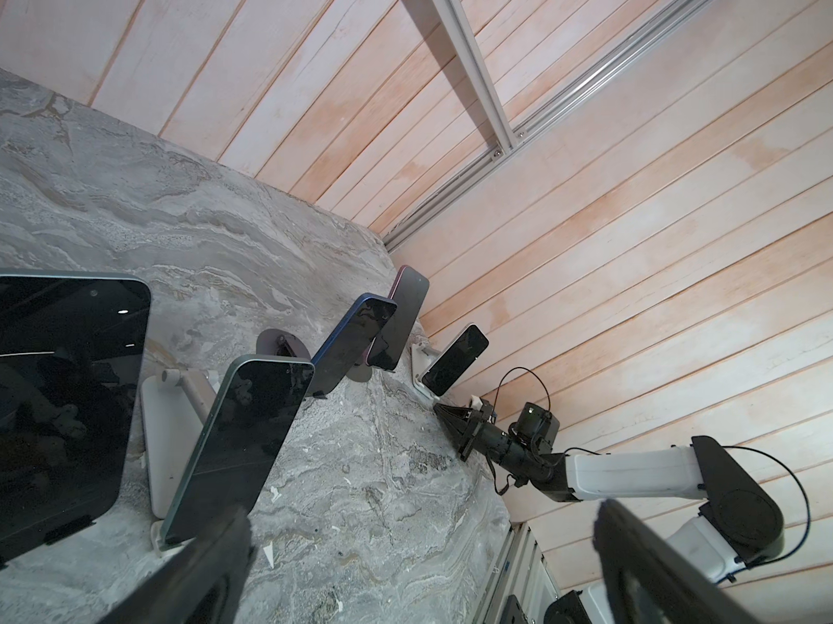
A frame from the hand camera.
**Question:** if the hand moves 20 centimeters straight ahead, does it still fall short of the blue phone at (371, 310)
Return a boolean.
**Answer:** true

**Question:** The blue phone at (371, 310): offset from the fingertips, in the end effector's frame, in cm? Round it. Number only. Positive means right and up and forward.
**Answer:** [-5, -7, 29]

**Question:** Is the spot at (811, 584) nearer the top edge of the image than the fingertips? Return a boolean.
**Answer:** false

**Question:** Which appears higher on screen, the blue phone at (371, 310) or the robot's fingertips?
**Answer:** the blue phone at (371, 310)

